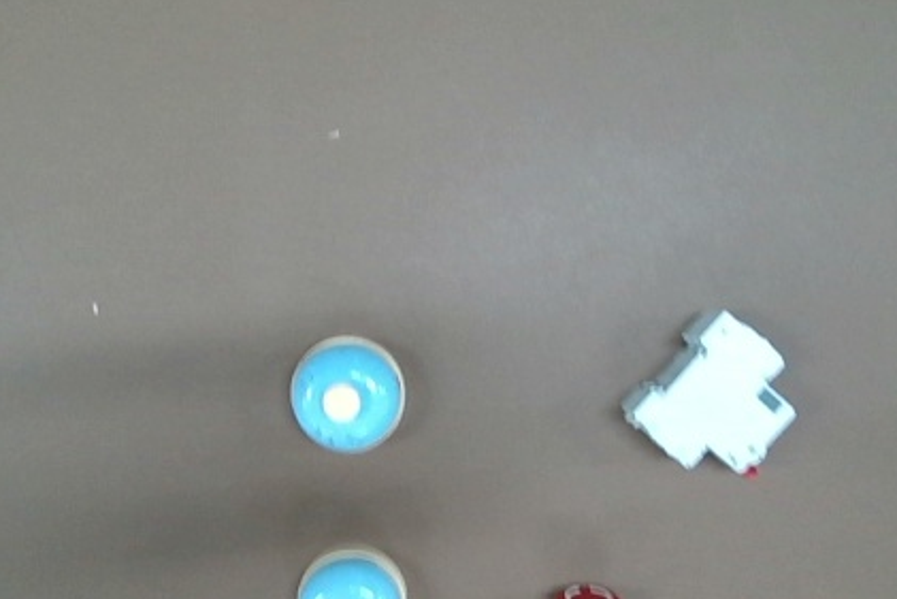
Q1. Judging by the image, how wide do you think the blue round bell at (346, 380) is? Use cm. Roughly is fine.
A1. 6 cm

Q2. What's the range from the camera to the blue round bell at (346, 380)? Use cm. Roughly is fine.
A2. 44 cm

